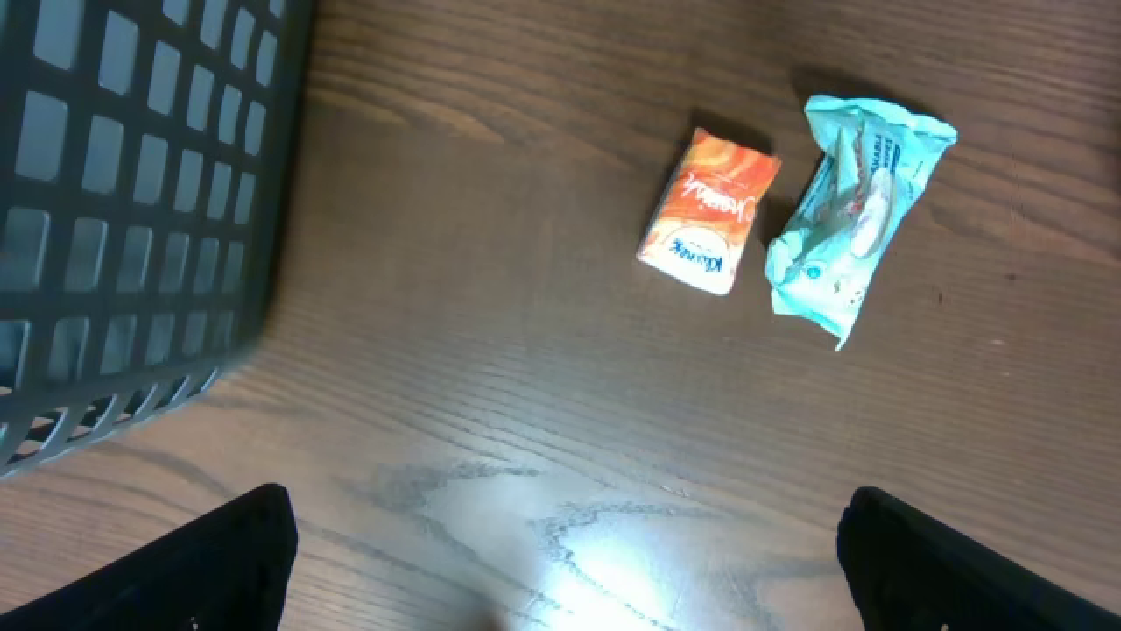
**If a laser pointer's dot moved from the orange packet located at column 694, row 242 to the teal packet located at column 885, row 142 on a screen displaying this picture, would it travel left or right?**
right

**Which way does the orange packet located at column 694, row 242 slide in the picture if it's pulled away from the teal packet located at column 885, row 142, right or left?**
left

